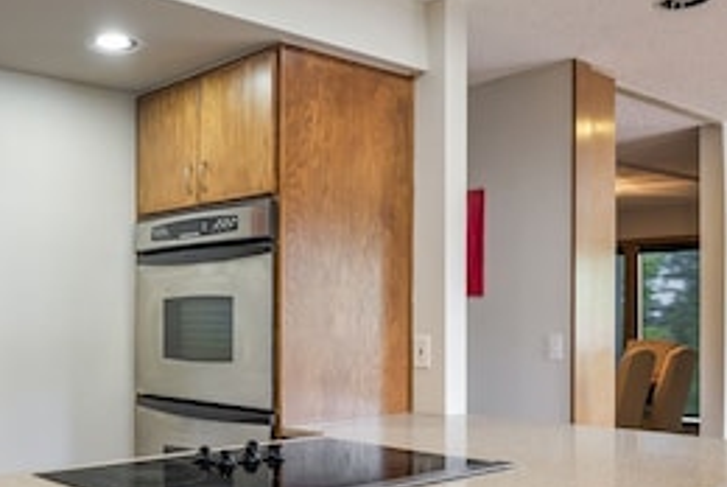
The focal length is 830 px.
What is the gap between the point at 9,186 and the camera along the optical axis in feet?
8.85

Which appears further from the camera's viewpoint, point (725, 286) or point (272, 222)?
point (725, 286)

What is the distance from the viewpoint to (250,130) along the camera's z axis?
2688 millimetres

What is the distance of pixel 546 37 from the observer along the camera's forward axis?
3442mm

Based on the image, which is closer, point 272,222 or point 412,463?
point 412,463

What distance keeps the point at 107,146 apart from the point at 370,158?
3.15 feet

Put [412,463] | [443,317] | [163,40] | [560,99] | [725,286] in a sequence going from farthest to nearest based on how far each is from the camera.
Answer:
[725,286]
[560,99]
[443,317]
[163,40]
[412,463]

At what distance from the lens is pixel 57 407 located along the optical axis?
2786 millimetres

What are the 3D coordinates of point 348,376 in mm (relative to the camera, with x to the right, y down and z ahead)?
(-61, 436, 2773)

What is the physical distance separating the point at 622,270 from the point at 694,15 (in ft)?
17.1

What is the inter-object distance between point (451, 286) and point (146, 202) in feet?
3.71

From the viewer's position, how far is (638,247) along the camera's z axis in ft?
27.0

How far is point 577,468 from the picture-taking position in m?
2.03

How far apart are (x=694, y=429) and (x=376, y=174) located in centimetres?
468

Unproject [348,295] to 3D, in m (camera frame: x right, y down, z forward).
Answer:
(-0.06, 0.17, 2.79)

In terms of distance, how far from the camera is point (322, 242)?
272cm

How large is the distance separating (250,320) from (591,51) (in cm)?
186

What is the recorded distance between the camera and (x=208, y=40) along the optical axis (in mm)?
2543

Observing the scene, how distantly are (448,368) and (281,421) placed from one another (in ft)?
2.20

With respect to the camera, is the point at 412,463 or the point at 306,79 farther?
the point at 306,79

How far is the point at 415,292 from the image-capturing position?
9.96 ft

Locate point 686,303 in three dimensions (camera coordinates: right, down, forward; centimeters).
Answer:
(263, 56, 804)

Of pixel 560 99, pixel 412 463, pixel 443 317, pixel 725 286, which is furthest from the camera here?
pixel 725 286
